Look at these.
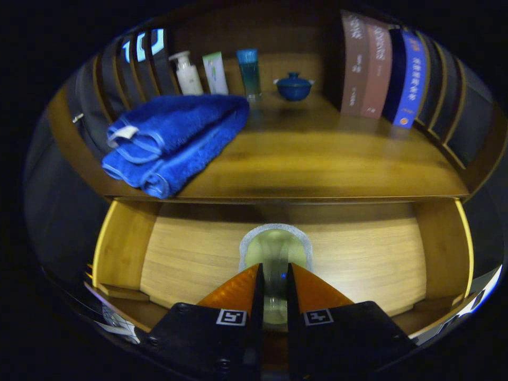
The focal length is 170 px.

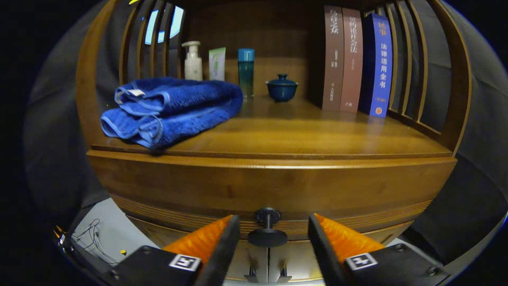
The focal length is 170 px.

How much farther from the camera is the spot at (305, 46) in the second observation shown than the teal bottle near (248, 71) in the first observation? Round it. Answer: 13 cm
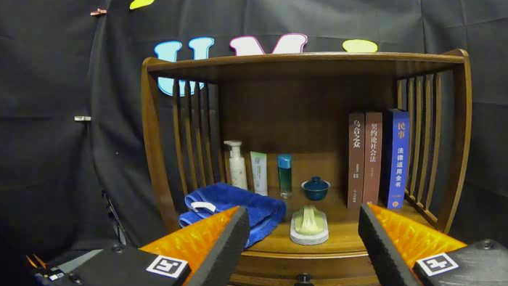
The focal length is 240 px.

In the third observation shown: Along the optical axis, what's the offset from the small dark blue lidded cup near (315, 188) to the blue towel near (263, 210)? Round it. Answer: -11 cm
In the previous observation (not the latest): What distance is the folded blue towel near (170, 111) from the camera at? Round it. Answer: 17 cm
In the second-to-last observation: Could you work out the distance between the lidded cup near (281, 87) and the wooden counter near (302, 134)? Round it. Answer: 19 cm
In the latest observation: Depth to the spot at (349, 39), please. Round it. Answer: 94 cm
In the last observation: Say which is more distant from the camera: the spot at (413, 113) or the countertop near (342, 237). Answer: the spot at (413, 113)
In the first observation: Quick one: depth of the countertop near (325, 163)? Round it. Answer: 16 cm
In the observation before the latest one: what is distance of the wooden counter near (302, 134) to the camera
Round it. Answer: 19 cm
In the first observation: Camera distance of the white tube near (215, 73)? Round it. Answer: 26 cm
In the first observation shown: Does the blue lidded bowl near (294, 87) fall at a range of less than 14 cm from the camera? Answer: no
